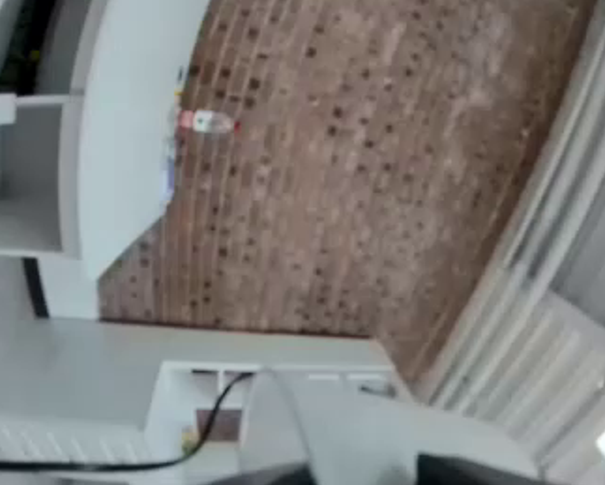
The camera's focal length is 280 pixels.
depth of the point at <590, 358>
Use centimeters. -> about 94.8 cm
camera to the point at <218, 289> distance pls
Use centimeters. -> about 137.7 cm
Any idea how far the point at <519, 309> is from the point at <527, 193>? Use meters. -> about 0.725 m
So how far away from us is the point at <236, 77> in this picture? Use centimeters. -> about 108.9 cm
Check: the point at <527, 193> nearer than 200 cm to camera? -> yes
